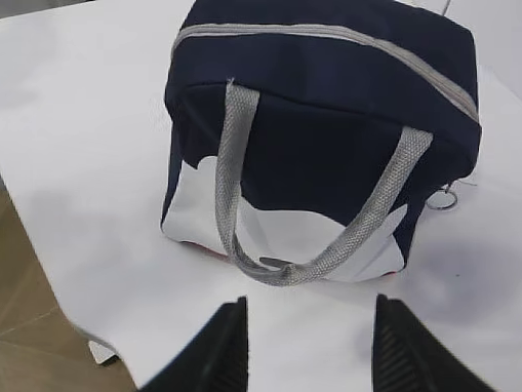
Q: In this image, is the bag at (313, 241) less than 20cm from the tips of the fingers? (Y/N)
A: N
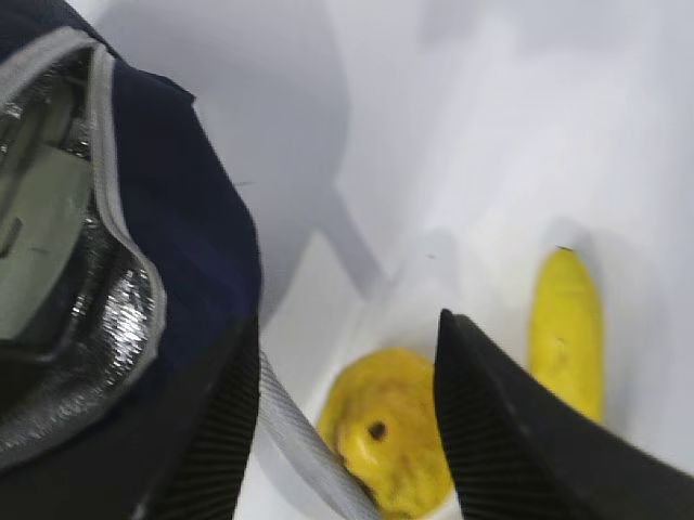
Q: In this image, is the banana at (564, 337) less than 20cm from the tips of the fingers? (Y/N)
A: Y
